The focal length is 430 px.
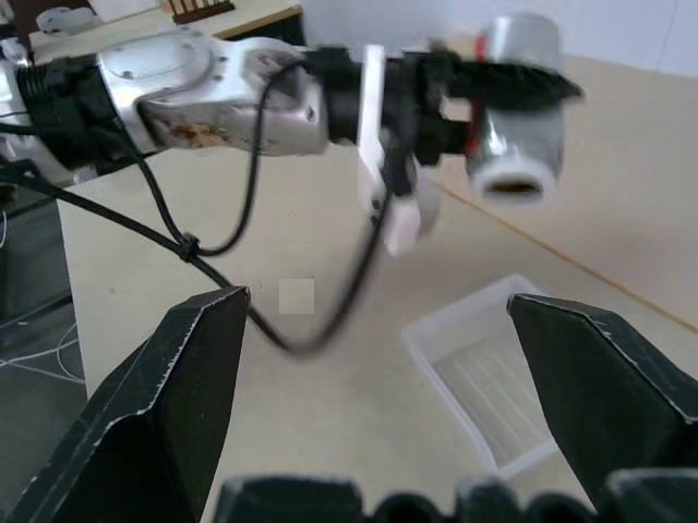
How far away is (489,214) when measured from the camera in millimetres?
414

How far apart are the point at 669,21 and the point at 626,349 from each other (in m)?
0.676

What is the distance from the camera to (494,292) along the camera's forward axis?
1.046 feet

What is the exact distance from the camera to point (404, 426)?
0.900 feet

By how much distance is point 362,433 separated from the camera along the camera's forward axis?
0.276 metres

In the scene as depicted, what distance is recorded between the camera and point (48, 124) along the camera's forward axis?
0.232 m

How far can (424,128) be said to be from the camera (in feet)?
0.775

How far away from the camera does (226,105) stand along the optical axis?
0.239 m

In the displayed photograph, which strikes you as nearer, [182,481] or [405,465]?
[182,481]

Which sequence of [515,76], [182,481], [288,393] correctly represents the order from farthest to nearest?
[288,393] → [515,76] → [182,481]

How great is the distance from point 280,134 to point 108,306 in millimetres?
274

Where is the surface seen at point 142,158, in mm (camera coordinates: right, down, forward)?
(-122, -63, 259)

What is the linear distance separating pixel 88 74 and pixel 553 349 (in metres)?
0.265

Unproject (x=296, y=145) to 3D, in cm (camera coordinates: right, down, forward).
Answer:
(-2.9, -7.1, 26.1)

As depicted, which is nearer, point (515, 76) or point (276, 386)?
point (515, 76)

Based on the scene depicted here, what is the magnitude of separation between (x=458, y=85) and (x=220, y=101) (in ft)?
0.420

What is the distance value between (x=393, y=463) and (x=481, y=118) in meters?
0.205

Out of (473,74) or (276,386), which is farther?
(276,386)

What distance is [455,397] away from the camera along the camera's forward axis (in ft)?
0.922

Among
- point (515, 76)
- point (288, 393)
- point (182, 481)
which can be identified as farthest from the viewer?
point (288, 393)

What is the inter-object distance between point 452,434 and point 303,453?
0.308 feet

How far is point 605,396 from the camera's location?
2.76 inches

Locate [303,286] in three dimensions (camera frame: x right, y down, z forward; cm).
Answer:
(-3.5, 2.1, 38.0)
